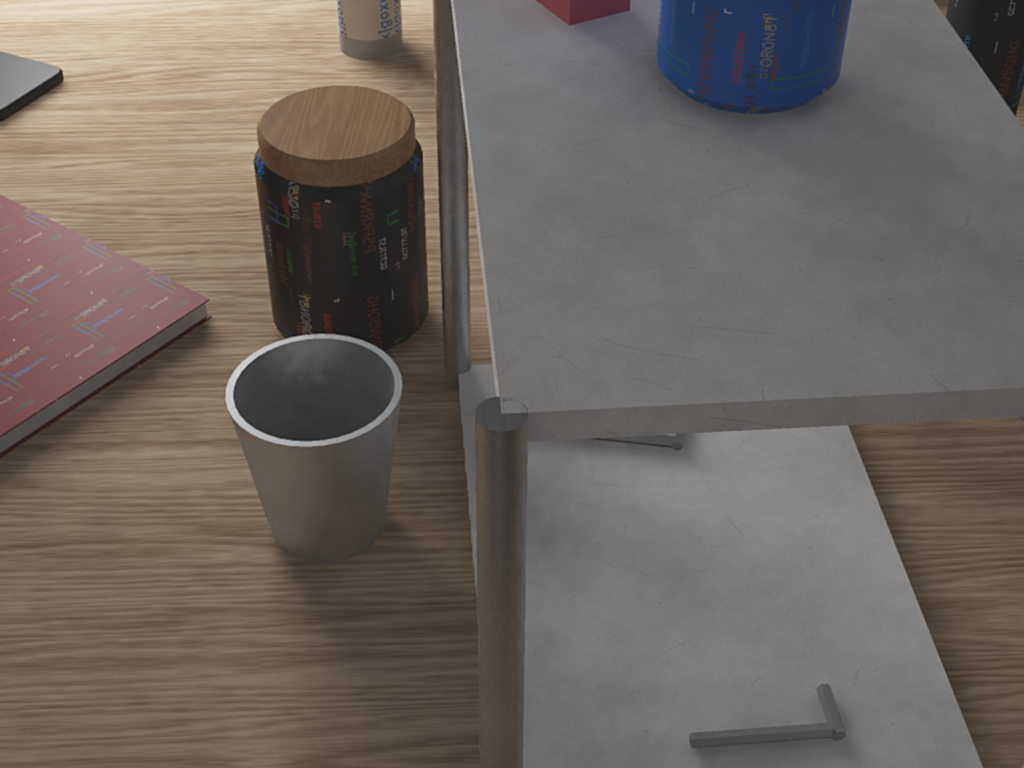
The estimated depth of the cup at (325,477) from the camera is 59.8 cm.
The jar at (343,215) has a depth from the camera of 69.0 cm.
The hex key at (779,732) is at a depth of 55.3 cm.
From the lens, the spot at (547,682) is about 57.8 cm away.
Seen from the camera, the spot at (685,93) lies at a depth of 49.6 cm.
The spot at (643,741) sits 55.6 cm from the camera.
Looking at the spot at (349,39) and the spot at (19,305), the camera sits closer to the spot at (19,305).
